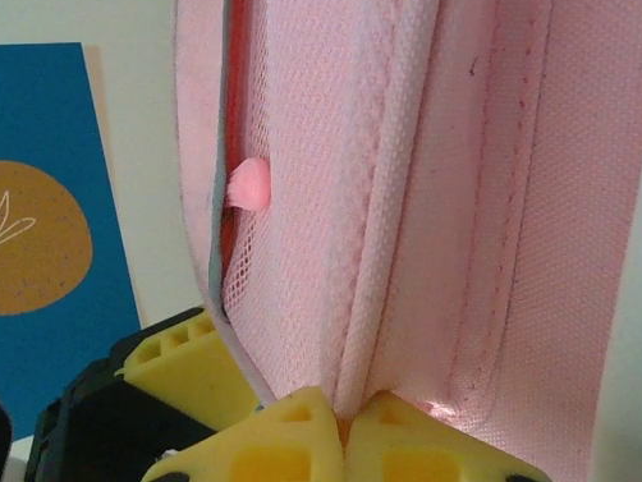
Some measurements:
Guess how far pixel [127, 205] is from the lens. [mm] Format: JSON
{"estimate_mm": 572}
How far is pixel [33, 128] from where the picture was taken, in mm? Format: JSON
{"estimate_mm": 515}
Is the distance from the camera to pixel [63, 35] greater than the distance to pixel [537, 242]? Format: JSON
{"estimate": true}
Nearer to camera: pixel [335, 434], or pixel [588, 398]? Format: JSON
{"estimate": "pixel [335, 434]"}
